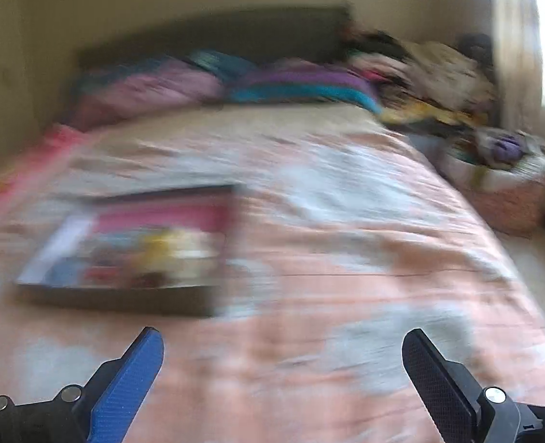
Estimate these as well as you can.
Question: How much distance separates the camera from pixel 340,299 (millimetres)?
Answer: Its depth is about 283 millimetres.

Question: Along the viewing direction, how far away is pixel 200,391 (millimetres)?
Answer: Approximately 209 millimetres.

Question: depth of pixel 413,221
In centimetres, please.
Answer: 38.5 centimetres, roughly.

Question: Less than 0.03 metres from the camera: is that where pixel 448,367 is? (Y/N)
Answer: N.

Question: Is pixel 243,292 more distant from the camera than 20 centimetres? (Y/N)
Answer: Y.

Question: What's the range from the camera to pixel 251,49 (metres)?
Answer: 1.820 metres or so.

